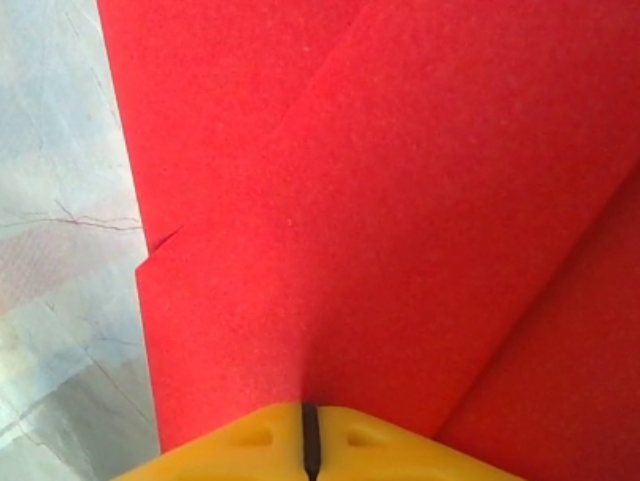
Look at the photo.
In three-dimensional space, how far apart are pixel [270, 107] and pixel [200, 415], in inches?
2.5 inches
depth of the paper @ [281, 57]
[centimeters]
7.1 centimeters
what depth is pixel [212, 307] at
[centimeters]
9.8 centimeters
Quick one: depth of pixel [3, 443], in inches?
10.1 inches
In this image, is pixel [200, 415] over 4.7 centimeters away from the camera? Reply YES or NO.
YES
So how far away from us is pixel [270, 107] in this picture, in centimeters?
7.5 centimeters
